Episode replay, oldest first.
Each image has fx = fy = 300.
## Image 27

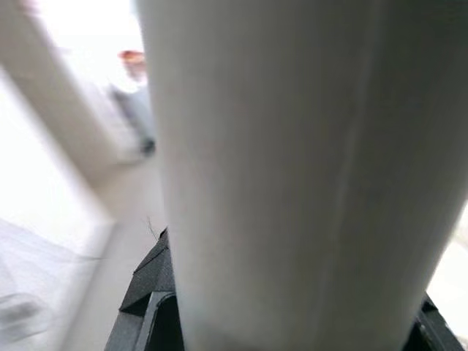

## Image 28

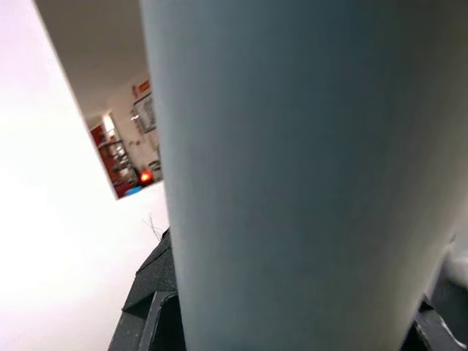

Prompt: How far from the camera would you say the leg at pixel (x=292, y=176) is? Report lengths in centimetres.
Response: 4.7 centimetres

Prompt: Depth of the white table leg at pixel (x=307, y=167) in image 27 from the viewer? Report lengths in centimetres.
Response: 4.4 centimetres

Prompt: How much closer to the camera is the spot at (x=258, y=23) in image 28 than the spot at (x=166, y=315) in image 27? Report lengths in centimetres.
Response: 2.0 centimetres

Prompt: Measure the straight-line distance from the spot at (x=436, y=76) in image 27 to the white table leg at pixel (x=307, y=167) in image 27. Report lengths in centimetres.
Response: 2.2 centimetres

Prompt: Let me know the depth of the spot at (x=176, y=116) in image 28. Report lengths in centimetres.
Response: 5.0 centimetres

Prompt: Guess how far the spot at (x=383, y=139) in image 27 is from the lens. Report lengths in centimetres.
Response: 4.3 centimetres

